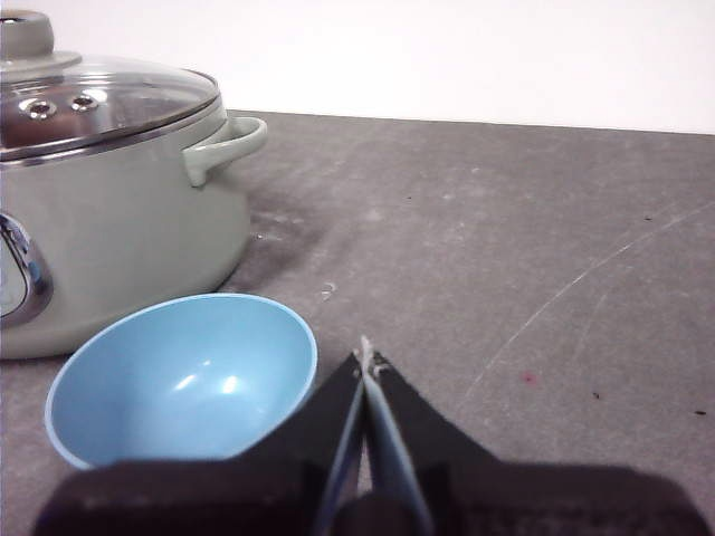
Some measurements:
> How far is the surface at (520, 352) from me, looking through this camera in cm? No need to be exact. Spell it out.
thirty-two centimetres
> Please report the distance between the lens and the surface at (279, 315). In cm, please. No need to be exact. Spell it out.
twenty-eight centimetres
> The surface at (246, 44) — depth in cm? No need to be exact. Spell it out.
eighty centimetres
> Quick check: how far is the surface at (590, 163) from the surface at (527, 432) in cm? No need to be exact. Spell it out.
forty-two centimetres
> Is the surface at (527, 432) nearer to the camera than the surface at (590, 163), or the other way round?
the surface at (527, 432)
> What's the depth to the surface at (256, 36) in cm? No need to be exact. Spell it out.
seventy-eight centimetres
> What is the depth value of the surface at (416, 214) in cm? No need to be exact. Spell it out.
fifty centimetres
